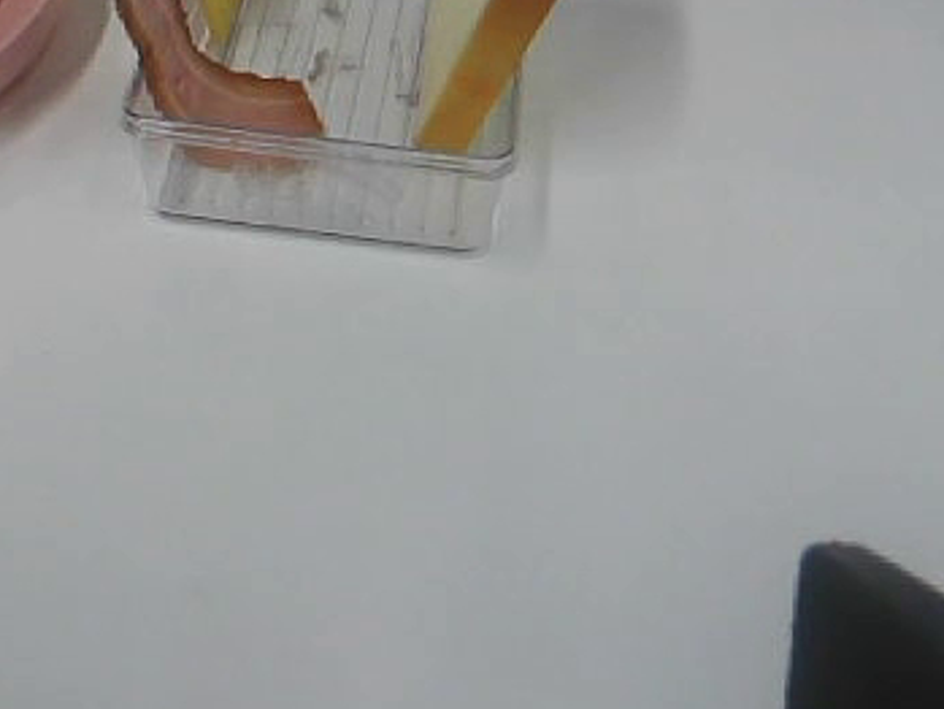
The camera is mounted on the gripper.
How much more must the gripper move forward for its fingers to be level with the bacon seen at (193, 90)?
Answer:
Something like 14.2 inches.
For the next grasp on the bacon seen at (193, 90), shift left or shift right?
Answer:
Hmm, left.
